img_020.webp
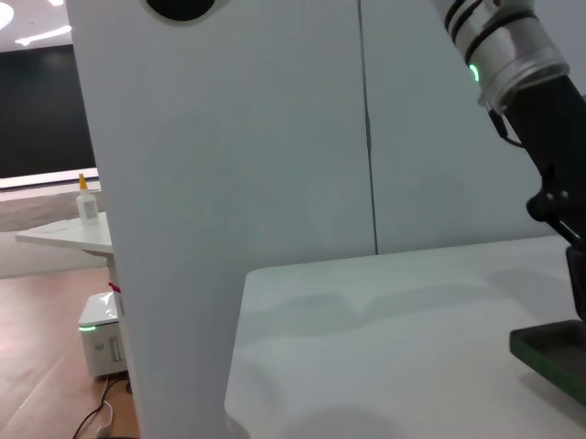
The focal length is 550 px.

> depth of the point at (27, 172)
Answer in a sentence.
In camera coordinates, the point at (27, 172) has a depth of 509.7 centimeters.
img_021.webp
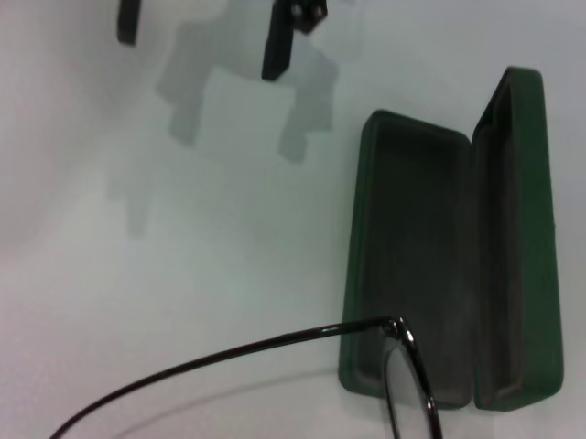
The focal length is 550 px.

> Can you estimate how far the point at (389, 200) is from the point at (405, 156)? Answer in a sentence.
As the crow flies, the point at (405, 156) to the point at (389, 200) is 3.5 centimeters.
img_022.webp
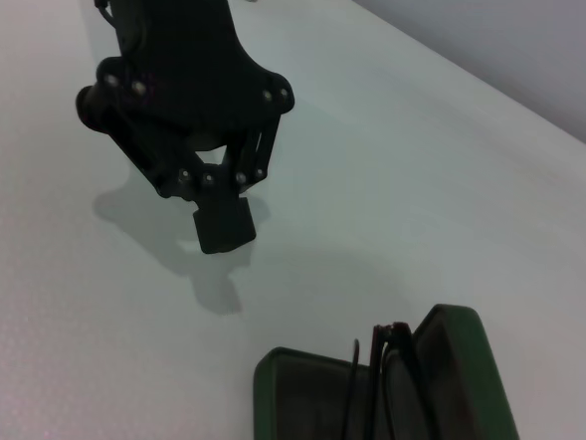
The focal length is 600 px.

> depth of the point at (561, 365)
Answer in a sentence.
From the lens, the point at (561, 365) is about 46.1 centimeters away.
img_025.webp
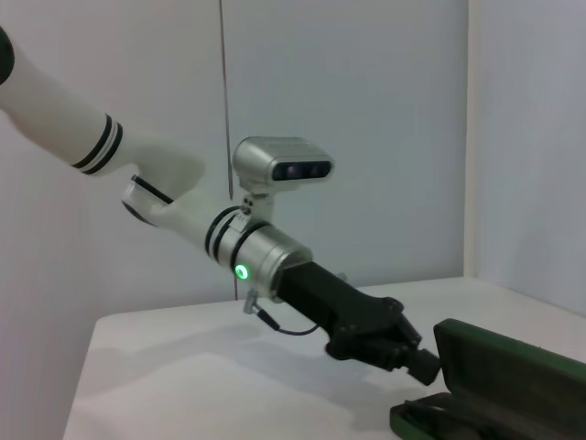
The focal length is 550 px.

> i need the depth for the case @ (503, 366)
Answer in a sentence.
The camera is separated from the case @ (503, 366) by 42.6 centimeters.
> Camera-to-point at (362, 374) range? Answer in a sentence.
The distance between the lens and the point at (362, 374) is 58.4 centimeters.
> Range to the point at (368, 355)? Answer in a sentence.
From where the picture was taken, the point at (368, 355) is about 44.7 centimeters away.
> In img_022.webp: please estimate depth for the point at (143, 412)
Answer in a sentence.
The depth at the point at (143, 412) is 27.2 centimeters.
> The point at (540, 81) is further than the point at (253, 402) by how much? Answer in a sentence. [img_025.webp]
The extra depth of the point at (540, 81) over the point at (253, 402) is 25.9 centimeters.
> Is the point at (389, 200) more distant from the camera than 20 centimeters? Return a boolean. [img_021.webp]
True
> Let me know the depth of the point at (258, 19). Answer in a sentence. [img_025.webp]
Seen from the camera, the point at (258, 19) lies at a depth of 79.3 centimeters.
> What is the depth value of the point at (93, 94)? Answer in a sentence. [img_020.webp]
The camera sees the point at (93, 94) at a depth of 76.7 centimeters.
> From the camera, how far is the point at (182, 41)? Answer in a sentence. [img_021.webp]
The depth at the point at (182, 41) is 35.7 centimeters.
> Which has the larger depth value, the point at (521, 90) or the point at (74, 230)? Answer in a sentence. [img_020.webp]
In terms of distance to the camera, between the point at (521, 90) and the point at (74, 230) the larger belongs to the point at (74, 230).
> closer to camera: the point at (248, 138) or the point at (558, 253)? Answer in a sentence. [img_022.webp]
Out of the point at (248, 138) and the point at (558, 253), closest to the camera is the point at (248, 138).
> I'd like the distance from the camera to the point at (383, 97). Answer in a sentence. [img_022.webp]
The z-distance from the camera to the point at (383, 97) is 56.3 centimeters.
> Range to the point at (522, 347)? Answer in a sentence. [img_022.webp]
The distance between the camera and the point at (522, 347) comes out to 44.9 centimeters.
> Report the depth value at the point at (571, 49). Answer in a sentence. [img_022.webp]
The point at (571, 49) has a depth from the camera of 63.9 centimeters.
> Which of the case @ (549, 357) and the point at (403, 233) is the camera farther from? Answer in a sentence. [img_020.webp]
Between the case @ (549, 357) and the point at (403, 233), the more distant from the lens is the point at (403, 233).
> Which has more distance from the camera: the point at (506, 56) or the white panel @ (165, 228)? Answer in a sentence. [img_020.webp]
For the white panel @ (165, 228) versus the point at (506, 56), the deeper object is the white panel @ (165, 228).
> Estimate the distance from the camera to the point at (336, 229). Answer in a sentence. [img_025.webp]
The point at (336, 229) lies at roughly 89.9 centimeters from the camera.
